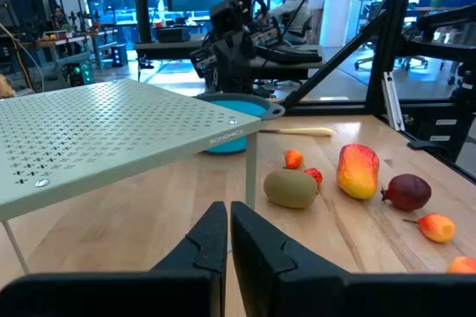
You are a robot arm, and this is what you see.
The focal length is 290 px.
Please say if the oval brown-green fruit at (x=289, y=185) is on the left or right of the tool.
right
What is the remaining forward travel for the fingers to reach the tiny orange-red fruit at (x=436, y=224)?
7.1 in
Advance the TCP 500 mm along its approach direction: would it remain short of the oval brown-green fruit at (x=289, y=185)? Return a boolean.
false
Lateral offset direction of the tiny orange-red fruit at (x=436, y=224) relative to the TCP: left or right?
right
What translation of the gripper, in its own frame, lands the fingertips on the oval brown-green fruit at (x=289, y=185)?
right 4.4 in, down 4.2 in, forward 10.0 in
